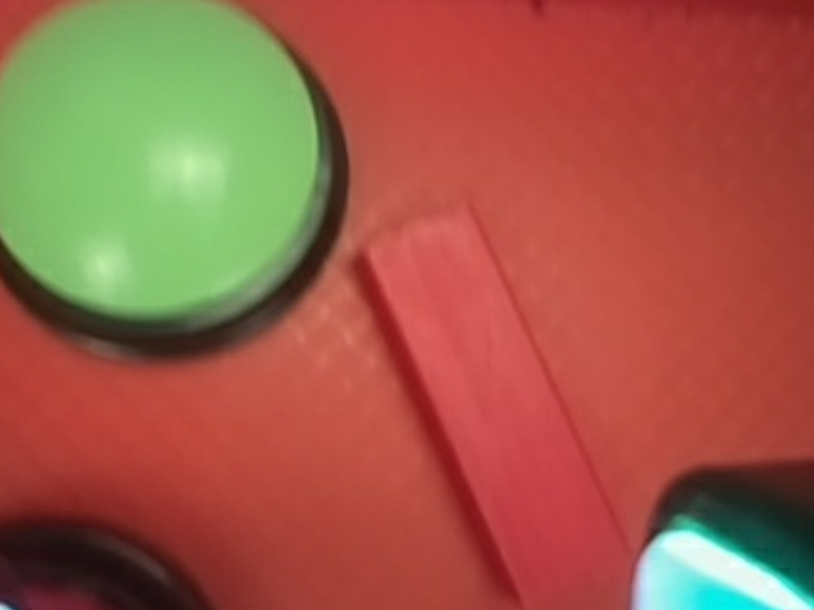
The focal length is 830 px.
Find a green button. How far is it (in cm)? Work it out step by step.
Location: (155, 165)
Endpoints: (11, 55), (297, 263)
Span in pixels = sqrt((297 - 11)^2 + (263 - 55)^2) = 354 px
Real span: about 7.2 cm
Distance from the camera = focal length * real span / span in pixels = 830 * 7.2 / 354 = 16.9 cm
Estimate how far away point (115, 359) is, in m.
0.193
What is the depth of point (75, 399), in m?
0.191
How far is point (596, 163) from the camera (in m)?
0.208
